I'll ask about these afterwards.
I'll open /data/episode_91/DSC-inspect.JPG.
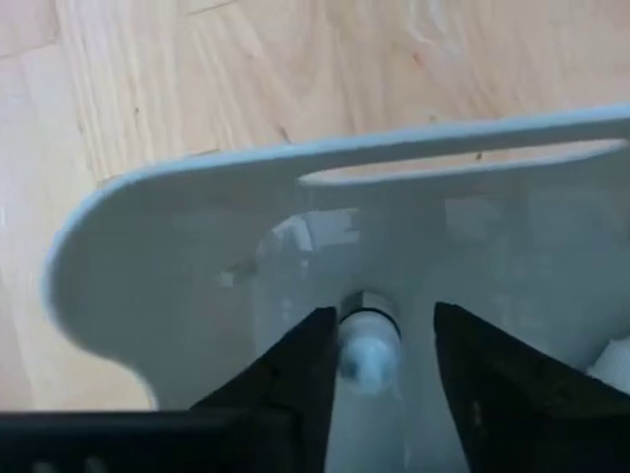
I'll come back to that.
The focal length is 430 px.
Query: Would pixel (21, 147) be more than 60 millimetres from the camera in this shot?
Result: yes
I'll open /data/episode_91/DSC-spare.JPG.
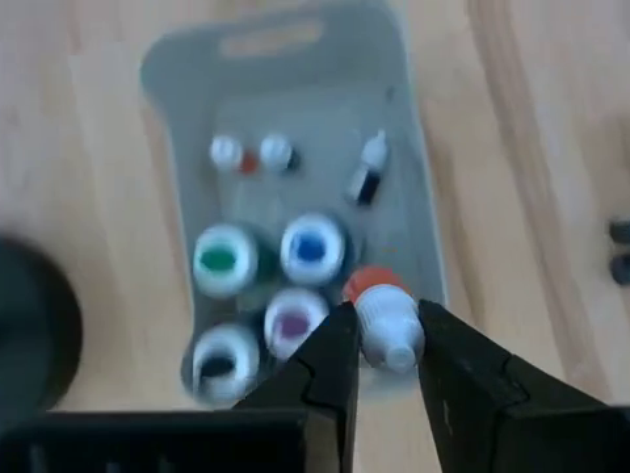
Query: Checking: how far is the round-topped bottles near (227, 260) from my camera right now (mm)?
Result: 190
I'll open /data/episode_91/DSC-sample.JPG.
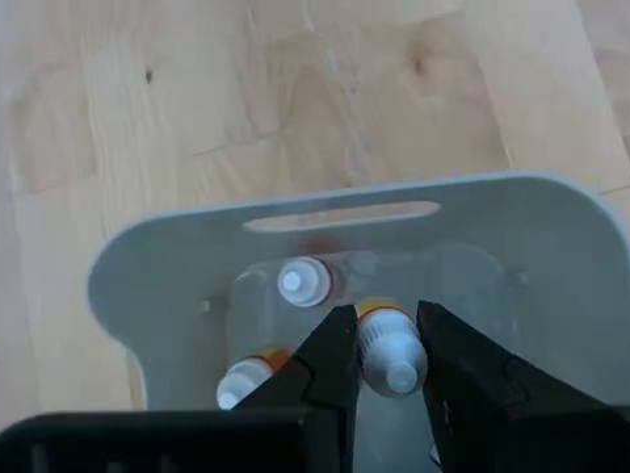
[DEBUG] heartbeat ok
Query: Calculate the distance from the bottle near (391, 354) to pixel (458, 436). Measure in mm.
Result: 18
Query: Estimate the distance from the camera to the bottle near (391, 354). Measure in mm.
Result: 81
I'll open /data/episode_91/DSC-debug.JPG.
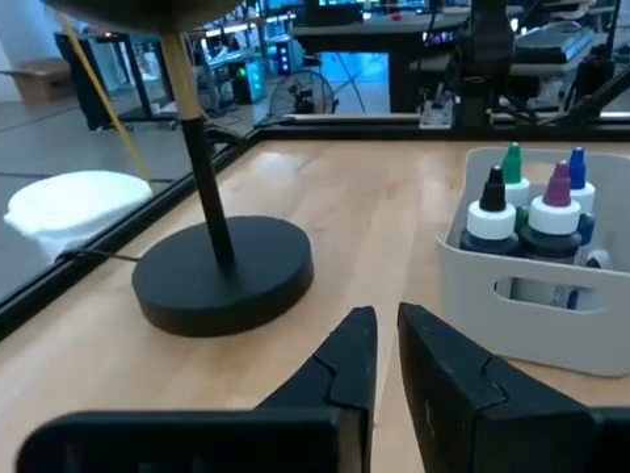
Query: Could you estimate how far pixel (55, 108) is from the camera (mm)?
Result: 5272
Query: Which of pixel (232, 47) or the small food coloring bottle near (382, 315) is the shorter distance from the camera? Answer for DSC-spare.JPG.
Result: small food coloring bottle near (382, 315)
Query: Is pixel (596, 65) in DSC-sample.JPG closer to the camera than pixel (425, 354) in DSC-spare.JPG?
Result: no
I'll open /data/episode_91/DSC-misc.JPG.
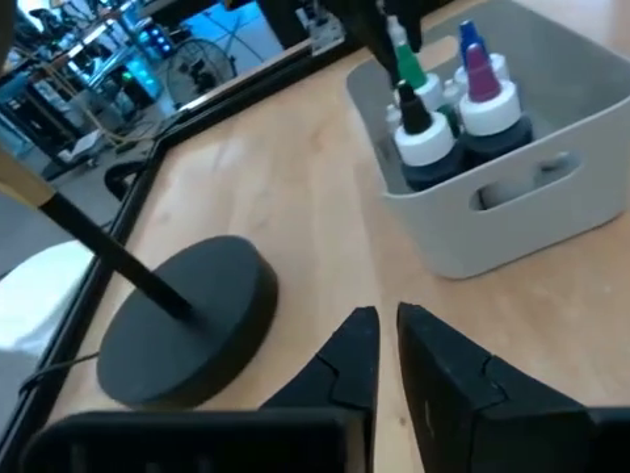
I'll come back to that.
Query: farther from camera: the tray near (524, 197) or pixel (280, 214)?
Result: pixel (280, 214)
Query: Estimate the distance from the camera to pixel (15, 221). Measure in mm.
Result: 3990
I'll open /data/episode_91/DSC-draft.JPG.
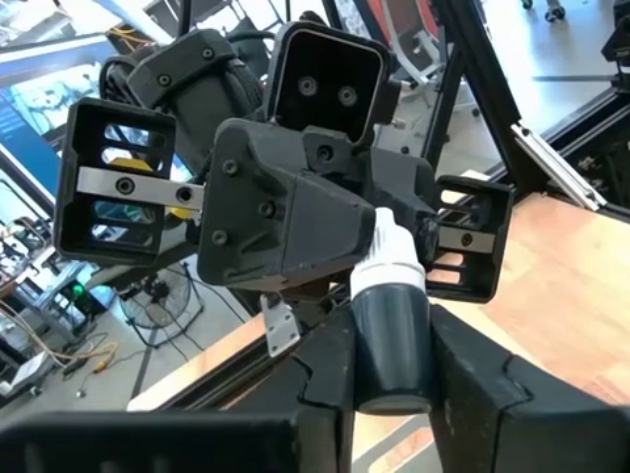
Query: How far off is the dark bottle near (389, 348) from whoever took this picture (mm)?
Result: 84
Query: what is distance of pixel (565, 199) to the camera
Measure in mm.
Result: 537
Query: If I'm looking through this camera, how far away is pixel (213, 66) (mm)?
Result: 229
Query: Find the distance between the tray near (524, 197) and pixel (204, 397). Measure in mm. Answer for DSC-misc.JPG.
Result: 235
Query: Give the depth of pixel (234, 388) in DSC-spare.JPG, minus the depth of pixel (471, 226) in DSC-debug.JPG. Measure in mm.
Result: -55
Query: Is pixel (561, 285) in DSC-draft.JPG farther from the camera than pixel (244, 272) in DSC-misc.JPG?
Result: yes
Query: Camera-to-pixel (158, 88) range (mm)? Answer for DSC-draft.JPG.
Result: 222
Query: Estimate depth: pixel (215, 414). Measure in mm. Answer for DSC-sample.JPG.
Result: 36
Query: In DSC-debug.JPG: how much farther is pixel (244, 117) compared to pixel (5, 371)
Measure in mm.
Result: 3694
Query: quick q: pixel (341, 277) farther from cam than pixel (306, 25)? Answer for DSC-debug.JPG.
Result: no
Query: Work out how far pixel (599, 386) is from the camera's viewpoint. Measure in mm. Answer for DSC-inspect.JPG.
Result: 61
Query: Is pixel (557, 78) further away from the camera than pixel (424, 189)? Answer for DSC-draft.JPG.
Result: yes
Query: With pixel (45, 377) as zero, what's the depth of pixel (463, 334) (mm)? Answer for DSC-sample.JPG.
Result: -116
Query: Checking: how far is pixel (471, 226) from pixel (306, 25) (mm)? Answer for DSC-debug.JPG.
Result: 1128
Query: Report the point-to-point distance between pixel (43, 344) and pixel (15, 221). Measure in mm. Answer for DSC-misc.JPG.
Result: 3587
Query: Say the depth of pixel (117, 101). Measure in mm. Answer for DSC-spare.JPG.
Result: 310
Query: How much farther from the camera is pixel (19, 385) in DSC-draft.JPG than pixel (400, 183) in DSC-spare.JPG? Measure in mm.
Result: 3340
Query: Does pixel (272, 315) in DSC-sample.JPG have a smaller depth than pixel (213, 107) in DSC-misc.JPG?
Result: yes
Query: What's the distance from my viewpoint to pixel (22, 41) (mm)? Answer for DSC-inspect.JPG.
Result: 151
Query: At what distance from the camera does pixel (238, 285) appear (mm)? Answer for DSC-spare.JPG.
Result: 191
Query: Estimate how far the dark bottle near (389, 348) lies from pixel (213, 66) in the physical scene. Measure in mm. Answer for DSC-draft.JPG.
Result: 196
